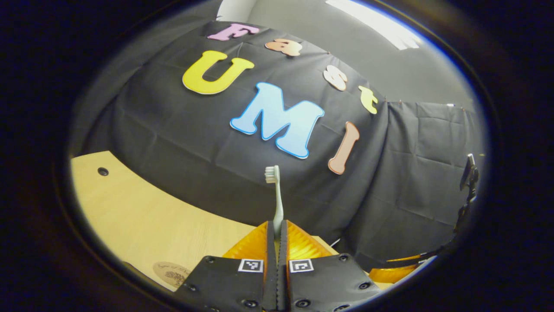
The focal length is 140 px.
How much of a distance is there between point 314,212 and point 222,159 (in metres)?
0.643

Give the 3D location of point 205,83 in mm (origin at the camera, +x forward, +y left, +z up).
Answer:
(551, 377, 463)

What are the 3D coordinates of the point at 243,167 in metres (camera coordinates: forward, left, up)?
(0.656, 0.162, -0.034)

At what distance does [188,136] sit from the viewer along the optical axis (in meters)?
0.548

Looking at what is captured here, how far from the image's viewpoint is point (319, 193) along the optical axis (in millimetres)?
788

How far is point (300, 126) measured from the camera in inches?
29.34

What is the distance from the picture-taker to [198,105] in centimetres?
55.4

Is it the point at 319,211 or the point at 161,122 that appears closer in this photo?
the point at 161,122

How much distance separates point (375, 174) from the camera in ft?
2.440

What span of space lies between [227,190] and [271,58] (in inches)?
37.42

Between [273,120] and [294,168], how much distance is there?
31.6cm

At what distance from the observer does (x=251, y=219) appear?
67.7cm

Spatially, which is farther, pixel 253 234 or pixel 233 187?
pixel 233 187

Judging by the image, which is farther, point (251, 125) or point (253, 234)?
point (251, 125)

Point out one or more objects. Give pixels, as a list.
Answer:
- toothbrush (277,197)

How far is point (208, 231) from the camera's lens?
1.214 ft

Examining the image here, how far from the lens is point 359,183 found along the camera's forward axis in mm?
805

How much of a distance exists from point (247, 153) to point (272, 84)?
0.471 meters
